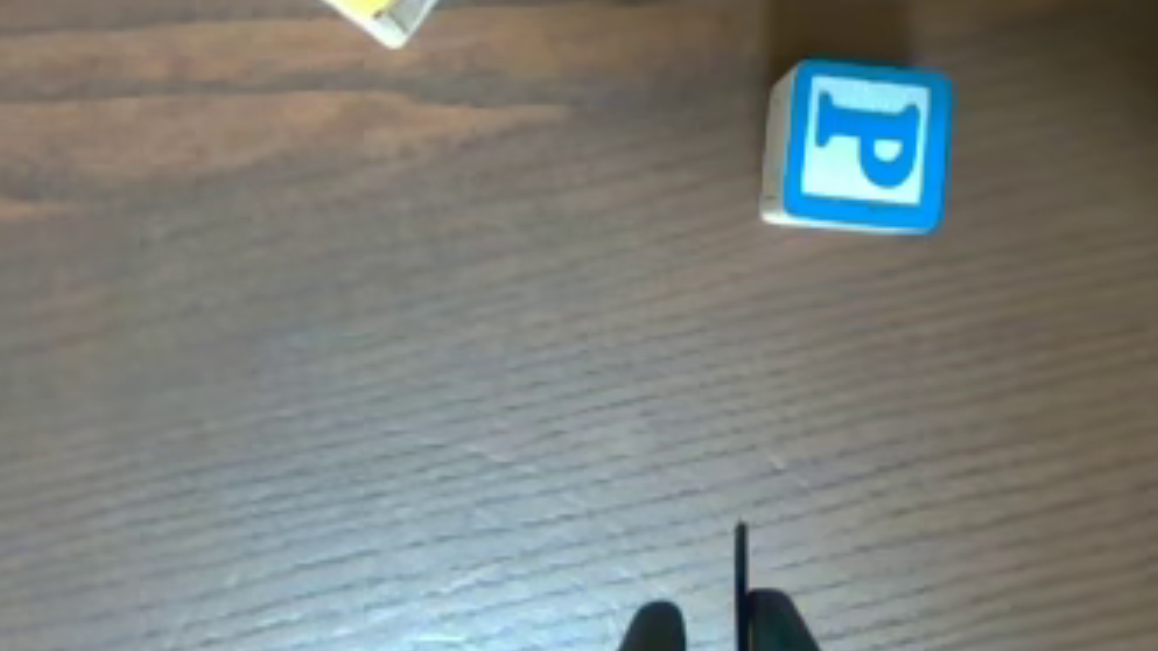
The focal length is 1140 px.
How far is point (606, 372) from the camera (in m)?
0.237
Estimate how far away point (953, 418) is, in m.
0.243
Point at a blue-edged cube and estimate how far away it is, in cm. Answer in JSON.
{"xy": [858, 117], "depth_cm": 20.8}
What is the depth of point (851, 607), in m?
0.242
